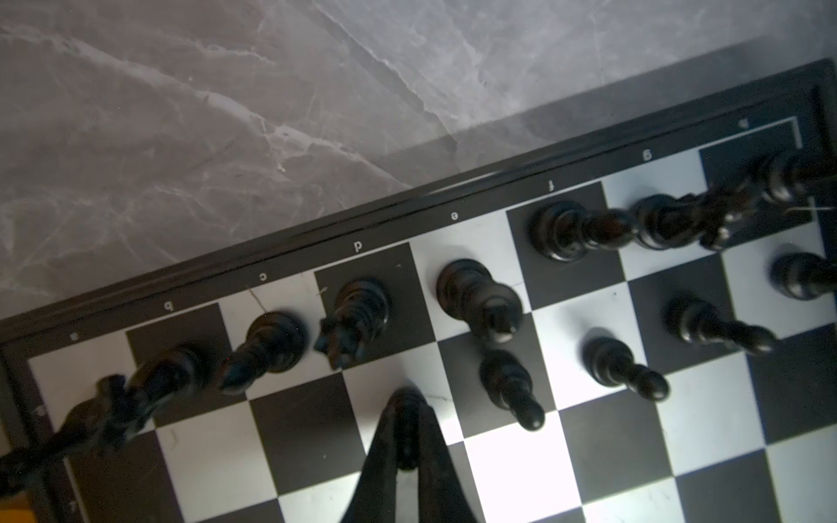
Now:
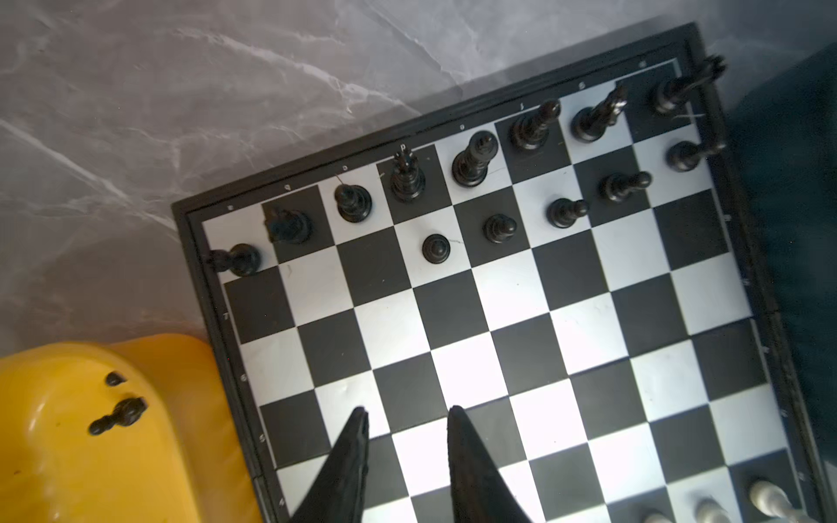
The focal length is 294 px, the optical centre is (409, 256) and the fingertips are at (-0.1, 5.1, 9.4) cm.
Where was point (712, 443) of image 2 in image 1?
out of view
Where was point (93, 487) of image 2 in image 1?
out of view
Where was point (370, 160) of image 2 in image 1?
[305, 266]
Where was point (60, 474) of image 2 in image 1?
out of view
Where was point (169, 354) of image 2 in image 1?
out of view
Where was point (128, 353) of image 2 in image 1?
out of view
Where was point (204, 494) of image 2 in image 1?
out of view
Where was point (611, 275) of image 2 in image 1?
[677, 451]
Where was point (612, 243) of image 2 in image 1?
[681, 403]
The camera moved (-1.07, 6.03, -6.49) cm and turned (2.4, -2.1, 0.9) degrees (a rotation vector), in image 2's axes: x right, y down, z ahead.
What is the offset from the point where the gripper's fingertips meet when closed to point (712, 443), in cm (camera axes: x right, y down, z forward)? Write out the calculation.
Same point in image 1: out of view, so can't triangulate
Depth by eye ~ 16.7 cm
Right of the camera ~ 17.3 cm
Down from the camera ~ 10.0 cm
From the fingertips = (right, down, depth) - fingertips = (17.3, 10.0, 16.7) - (-0.1, 5.1, 9.4) = (17.4, 4.9, 7.3) cm
Between the fingers? no
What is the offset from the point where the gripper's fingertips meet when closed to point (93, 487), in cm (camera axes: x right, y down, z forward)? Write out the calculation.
Same point in image 1: out of view, so can't triangulate
Depth by eye ~ 19.5 cm
Right of the camera ~ -21.0 cm
Down from the camera ~ 14.4 cm
From the fingertips = (right, down, depth) - fingertips = (-21.0, 14.4, 19.5) - (-0.1, 5.1, 9.4) = (-20.9, 9.3, 10.1) cm
Between the fingers? no
